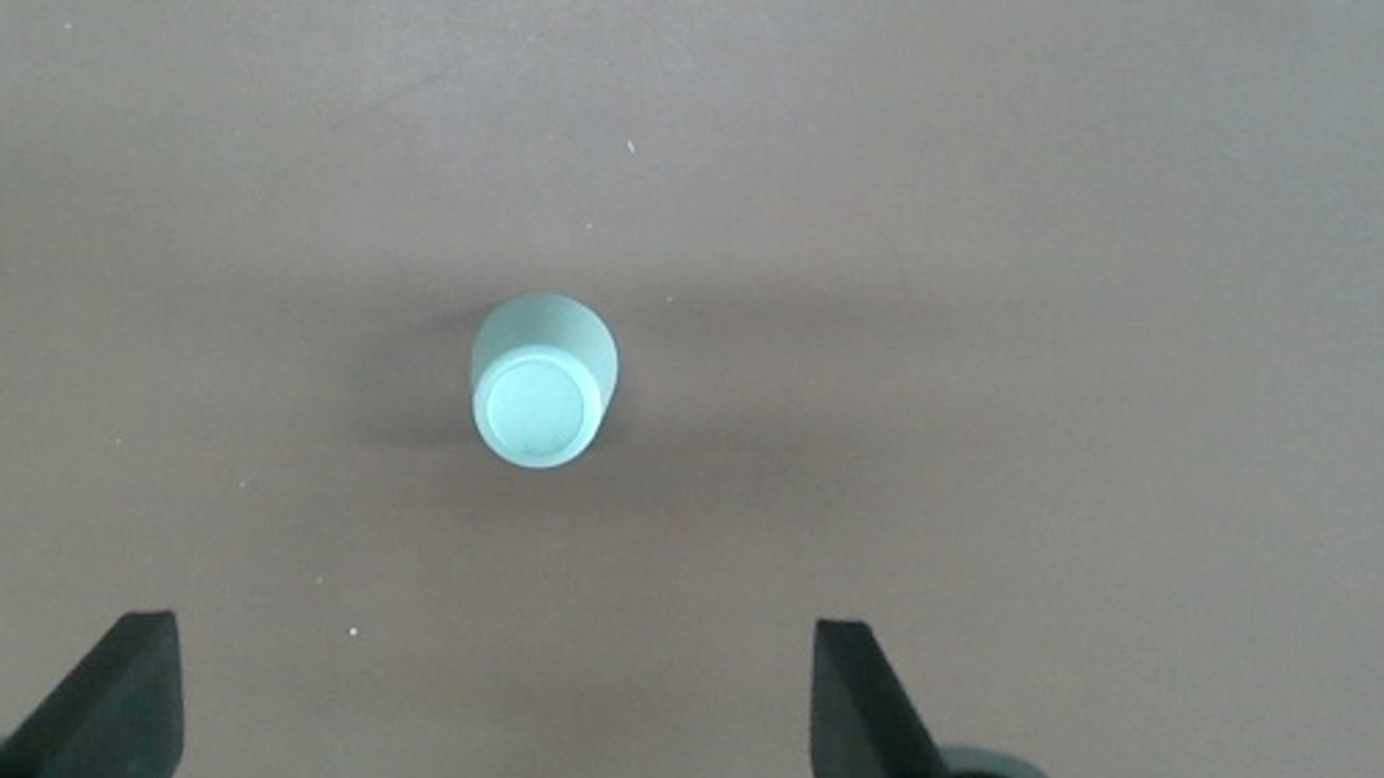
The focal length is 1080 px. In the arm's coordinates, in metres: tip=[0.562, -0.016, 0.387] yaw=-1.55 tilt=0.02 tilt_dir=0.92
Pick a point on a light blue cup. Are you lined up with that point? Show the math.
Light blue cup: pixel (546, 348)
Going straight down, the gripper lands at: (561, 291)
Error right in the image ≈ -0.005 m
Error up in the image ≈ -0.013 m
Image right, in the arm's axes = (cos(yaw), sin(yaw)) = (cos(-1.55), sin(-1.55)) = (0.021, -1.000)
Image up, in the arm's axes = (-sin(yaw), cos(yaw)) = (1.000, 0.021)
Move = error right · image right + error up · image up = -0.005 · (0.021, -1.000) + (-0.013) · (1.000, 0.021) = (-0.013, 0.005) m
Target = tip + move = (0.562, -0.016) + (-0.013, 0.005) = (0.549, -0.011) m
Length of the move = √((-0.013)² + 0.005²) = 0.014 m
Lined up (within 0.02 m)? 0.014 < 0.02, so yes
